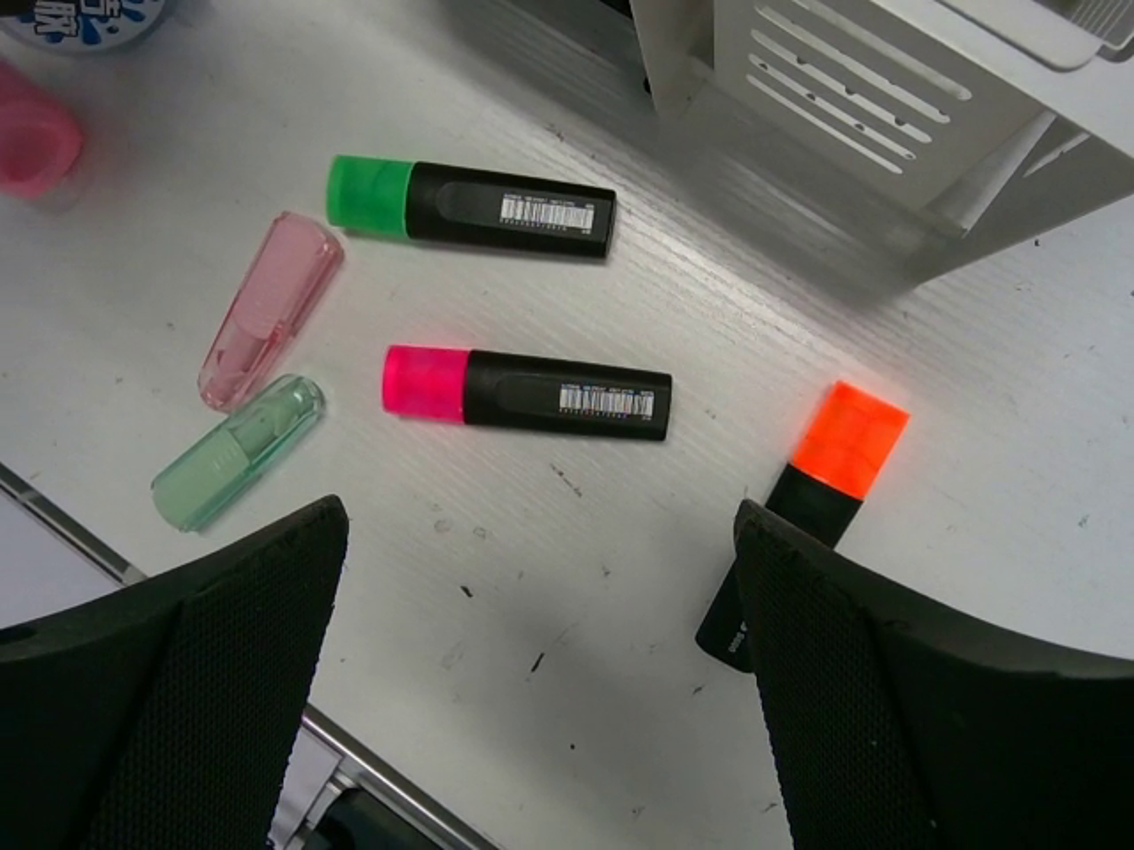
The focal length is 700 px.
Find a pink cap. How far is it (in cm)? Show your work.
Location: (422, 379)
Opposite edges: (421, 416), (427, 347)
Size in pixels = sqrt((427 - 421)^2 + (416 - 347)^2) = 69 px
Actual size ≈ 2.5 cm
Depth = focal length * actual size / size in pixels = 700 * 2.5 / 69 = 25.4 cm
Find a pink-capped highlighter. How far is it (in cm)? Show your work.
Location: (296, 261)
Opposite edges: (220, 409), (316, 224)
Size in pixels = sqrt((316 - 220)^2 + (409 - 224)^2) = 208 px
Actual size ≈ 8.5 cm
Depth = focal length * actual size / size in pixels = 700 * 8.5 / 208 = 28.6 cm
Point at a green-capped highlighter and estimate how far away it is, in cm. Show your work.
Location: (199, 486)
Opposite edges: (218, 425), (259, 475)
Size in pixels = sqrt((259 - 218)^2 + (475 - 425)^2) = 65 px
Actual size ≈ 2.6 cm
Depth = focal length * actual size / size in pixels = 700 * 2.6 / 65 = 28.0 cm
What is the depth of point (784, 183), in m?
0.236
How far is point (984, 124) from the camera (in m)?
0.141
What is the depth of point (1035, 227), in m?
0.145
